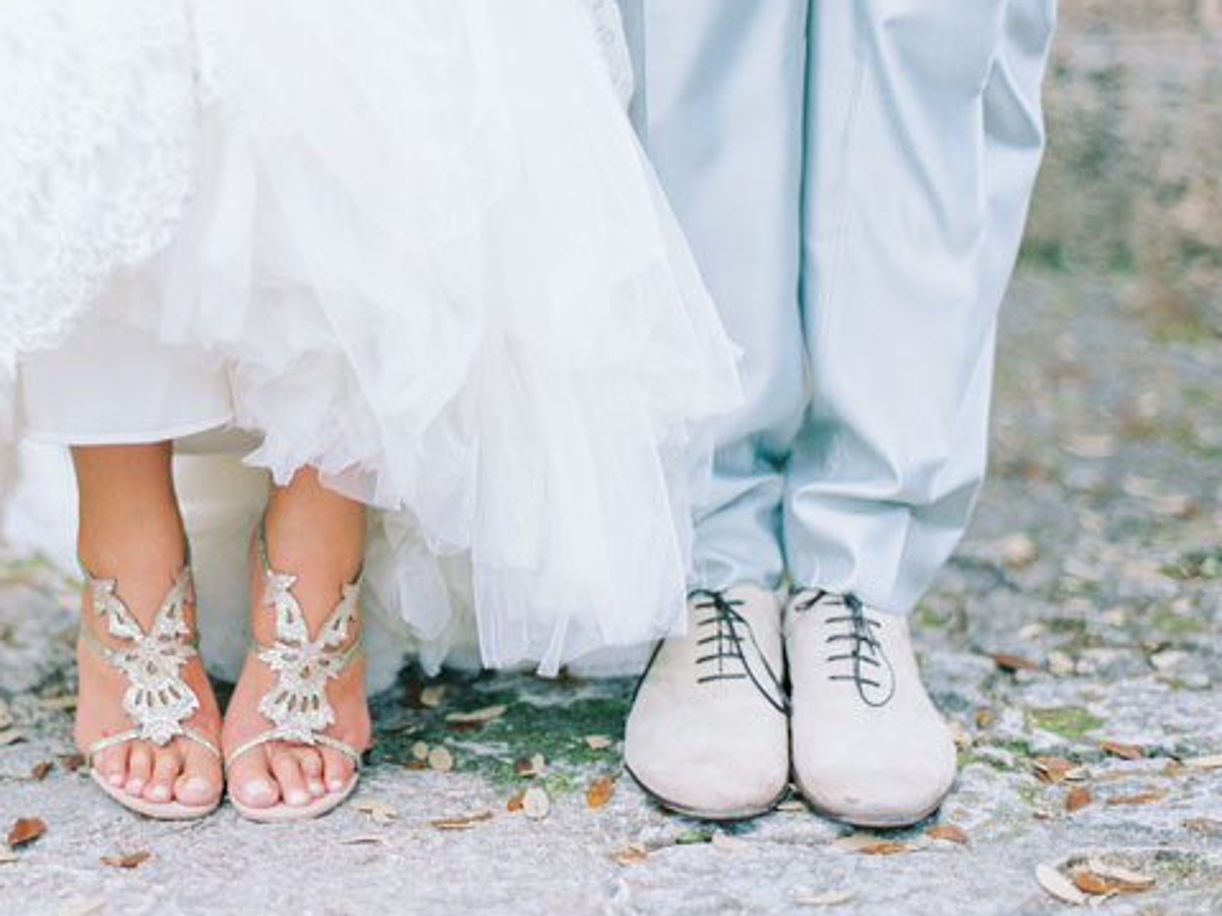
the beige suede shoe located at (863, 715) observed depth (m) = 1.69
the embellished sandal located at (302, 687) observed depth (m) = 1.71
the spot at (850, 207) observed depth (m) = 1.72
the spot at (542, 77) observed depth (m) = 1.61
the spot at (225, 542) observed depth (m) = 1.86
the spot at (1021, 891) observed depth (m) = 1.56
